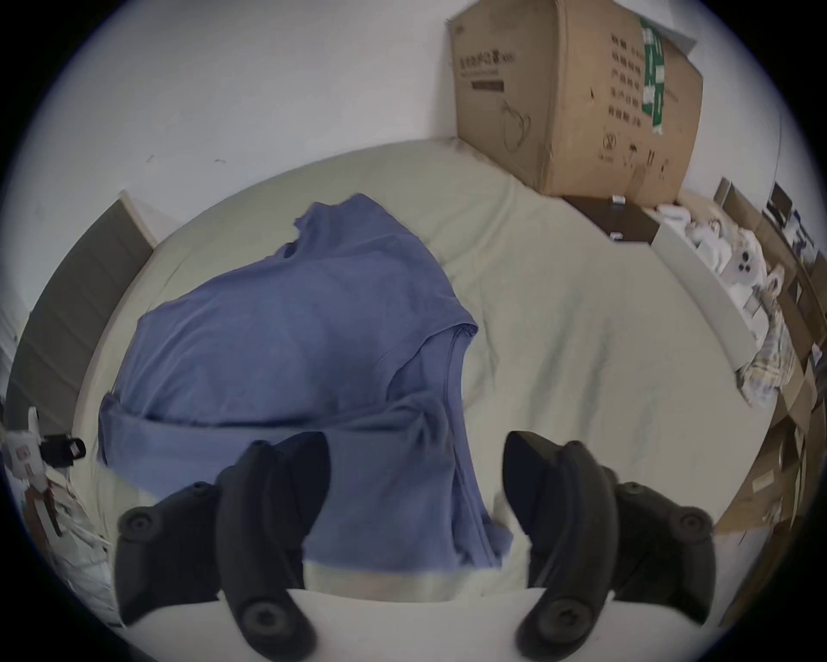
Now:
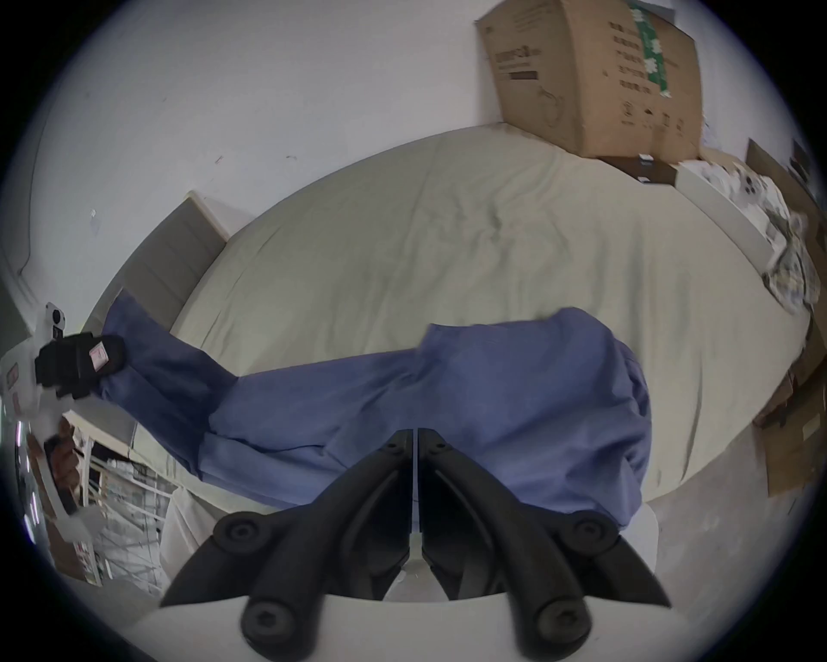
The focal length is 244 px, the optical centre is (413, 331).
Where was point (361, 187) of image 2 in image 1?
[275, 212]
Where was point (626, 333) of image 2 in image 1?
hidden
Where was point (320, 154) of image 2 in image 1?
[251, 159]
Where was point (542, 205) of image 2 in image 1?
[476, 279]
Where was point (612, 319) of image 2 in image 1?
hidden
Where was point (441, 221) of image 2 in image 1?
[336, 296]
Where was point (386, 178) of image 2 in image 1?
[302, 203]
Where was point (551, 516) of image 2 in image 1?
on the gripper
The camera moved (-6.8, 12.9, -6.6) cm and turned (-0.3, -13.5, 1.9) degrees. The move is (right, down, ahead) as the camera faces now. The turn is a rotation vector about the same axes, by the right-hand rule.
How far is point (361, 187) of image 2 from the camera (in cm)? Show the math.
In image 1: (275, 212)
Lens distortion: too large to triangulate
Depth ≈ 59.4 cm
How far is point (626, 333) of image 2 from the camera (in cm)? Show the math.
In image 1: hidden, so can't triangulate
Depth ≈ 16.9 cm
